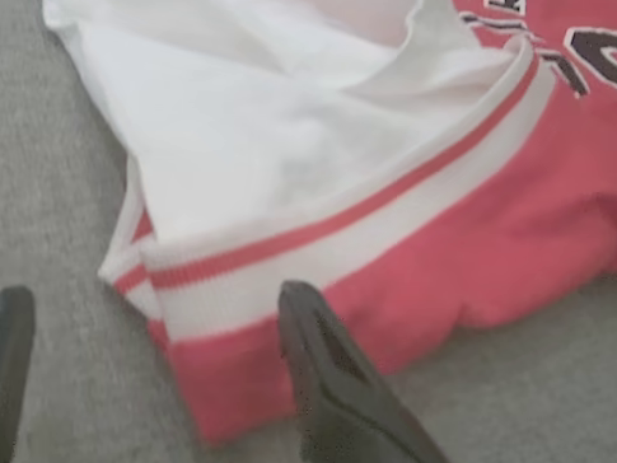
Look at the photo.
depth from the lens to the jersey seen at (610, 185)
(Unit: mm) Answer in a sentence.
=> It's about 176mm away.
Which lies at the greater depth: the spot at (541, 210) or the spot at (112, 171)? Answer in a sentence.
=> The spot at (541, 210) is deeper.
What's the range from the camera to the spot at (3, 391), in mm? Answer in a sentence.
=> Its depth is about 74mm.
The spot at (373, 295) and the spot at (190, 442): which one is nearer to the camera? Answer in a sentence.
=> The spot at (190, 442) is in front.
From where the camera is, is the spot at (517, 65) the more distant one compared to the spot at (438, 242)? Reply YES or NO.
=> YES
